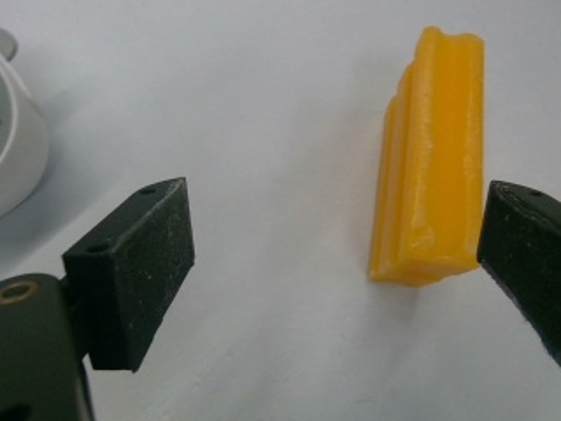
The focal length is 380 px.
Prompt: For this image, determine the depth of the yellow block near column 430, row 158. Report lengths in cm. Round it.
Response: 14 centimetres.

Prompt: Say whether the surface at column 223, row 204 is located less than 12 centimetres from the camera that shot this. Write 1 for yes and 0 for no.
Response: 0

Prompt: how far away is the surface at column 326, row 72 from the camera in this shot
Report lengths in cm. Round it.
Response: 24 centimetres.

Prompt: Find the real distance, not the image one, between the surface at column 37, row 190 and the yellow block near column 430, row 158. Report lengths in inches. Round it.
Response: 8 inches.

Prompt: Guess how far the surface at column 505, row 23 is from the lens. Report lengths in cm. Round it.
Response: 25 centimetres.

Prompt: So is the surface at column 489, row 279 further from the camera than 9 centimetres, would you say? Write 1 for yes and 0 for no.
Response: 1

